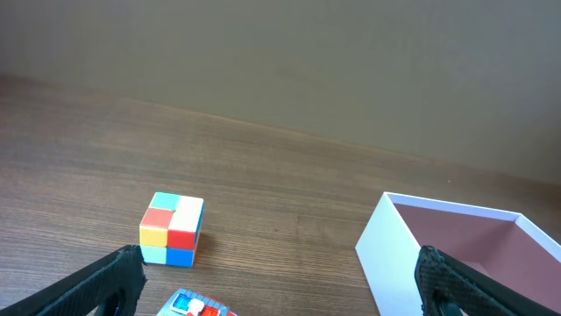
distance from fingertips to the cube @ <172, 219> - 19.6 centimetres
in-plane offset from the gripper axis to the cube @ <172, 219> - 10.0 centimetres to the left; 9.4 centimetres down
